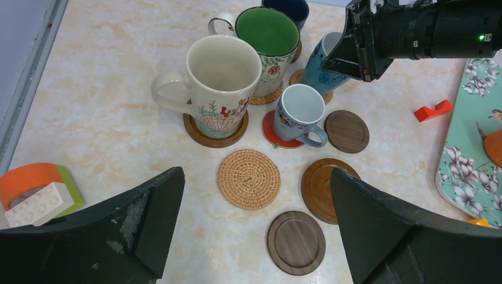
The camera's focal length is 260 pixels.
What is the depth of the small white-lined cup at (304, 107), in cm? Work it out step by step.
True size ≈ 9.0 cm
Edges: (298, 141), (309, 86)
Size in pixels = √((309 - 298)² + (141 - 86)²) = 56 px
Depth = focal length × true size / size in pixels = 260 × 9.0 / 56 = 41.8 cm
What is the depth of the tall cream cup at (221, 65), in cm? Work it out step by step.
True size ≈ 12.9 cm
Edges: (189, 115), (240, 39)
Size in pixels = √((240 - 189)² + (115 - 39)²) = 92 px
Depth = focal length × true size / size in pixels = 260 × 12.9 / 92 = 36.5 cm
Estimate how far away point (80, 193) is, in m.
0.352
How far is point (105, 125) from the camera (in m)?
0.400
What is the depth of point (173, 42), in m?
0.496
